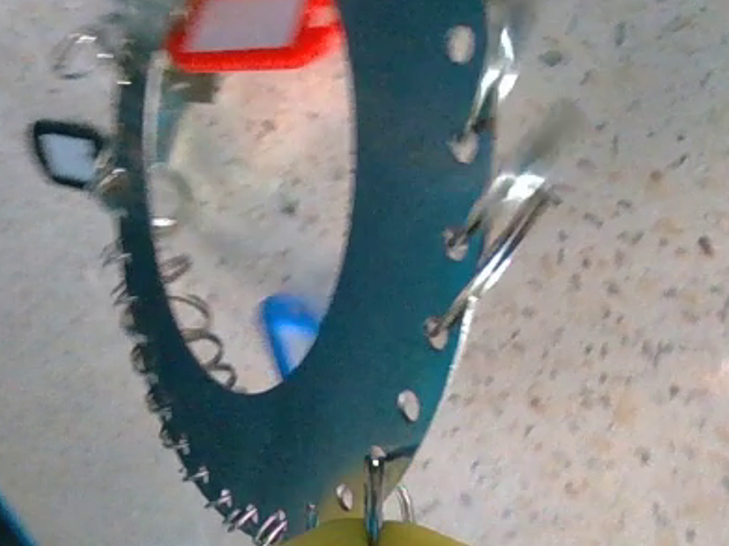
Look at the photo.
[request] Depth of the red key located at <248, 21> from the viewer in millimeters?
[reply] 146 millimeters
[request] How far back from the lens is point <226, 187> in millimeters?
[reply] 199 millimeters
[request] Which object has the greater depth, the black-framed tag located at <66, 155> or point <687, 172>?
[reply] the black-framed tag located at <66, 155>
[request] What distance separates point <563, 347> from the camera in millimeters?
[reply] 155 millimeters
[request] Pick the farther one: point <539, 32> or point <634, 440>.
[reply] point <634, 440>
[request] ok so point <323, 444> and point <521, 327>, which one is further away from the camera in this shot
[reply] point <521, 327>
